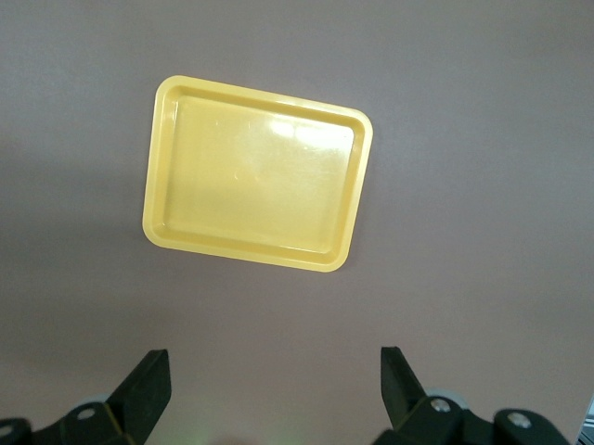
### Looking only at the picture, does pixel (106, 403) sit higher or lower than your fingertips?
lower

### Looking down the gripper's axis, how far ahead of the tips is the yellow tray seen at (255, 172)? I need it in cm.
43.7 cm

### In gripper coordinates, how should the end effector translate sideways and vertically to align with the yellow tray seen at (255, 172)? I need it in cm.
left: 5.6 cm, then up: 9.3 cm

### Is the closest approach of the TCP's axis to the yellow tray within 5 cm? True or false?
false

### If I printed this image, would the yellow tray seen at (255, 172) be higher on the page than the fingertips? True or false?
true

